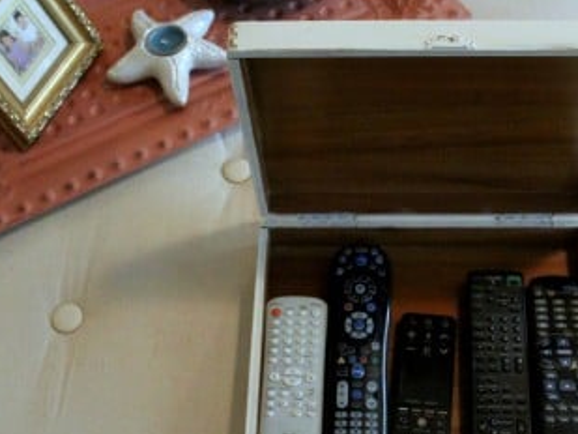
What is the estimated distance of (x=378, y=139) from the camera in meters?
0.67

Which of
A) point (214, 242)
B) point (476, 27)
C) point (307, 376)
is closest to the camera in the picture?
point (476, 27)

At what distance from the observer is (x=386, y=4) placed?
898mm

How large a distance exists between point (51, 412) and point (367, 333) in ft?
0.85

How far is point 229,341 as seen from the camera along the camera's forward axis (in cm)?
74

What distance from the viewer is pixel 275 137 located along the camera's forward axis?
2.19 ft

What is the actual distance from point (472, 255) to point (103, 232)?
1.05ft

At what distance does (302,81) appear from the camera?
23.8 inches

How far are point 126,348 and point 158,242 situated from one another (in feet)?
0.34

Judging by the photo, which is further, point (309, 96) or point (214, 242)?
point (214, 242)

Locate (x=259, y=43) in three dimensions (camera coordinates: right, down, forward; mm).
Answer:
(-18, -106, 560)

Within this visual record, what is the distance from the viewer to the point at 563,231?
0.74m

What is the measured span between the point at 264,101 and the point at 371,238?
0.59 ft

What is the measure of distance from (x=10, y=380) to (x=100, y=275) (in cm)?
11

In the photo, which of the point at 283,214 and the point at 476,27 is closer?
the point at 476,27

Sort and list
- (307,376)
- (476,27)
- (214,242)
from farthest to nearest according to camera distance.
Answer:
(214,242) → (307,376) → (476,27)

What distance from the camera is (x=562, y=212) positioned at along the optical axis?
2.38 ft

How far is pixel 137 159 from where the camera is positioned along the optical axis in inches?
32.5

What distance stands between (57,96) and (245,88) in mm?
317

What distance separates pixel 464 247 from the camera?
2.49 feet

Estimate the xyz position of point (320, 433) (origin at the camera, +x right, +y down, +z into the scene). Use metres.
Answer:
(0.02, 0.16, 0.66)

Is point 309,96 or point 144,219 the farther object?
point 144,219

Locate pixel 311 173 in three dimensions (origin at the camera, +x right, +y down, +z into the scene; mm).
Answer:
(17, -34, 703)
